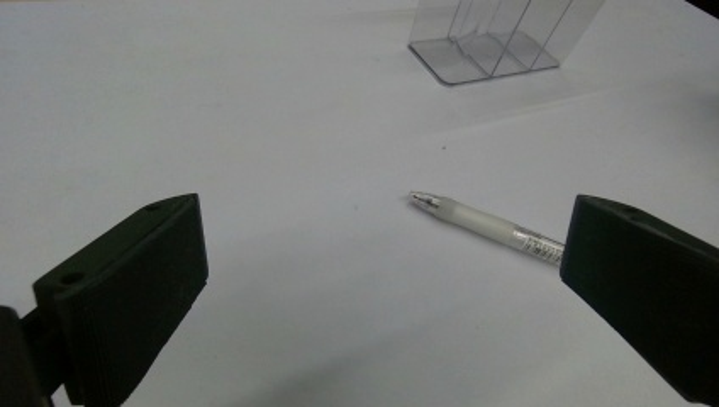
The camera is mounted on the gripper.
How far does the pen lie from the point of view of this shot? Use a full sentence.

The pen has a depth from the camera of 0.189 metres.

Length of the straight line joining the point at (x=677, y=46) and the point at (x=445, y=363)? Use a full sentence.

The Euclidean distance from the point at (x=677, y=46) to the point at (x=445, y=363) measures 0.440 metres.

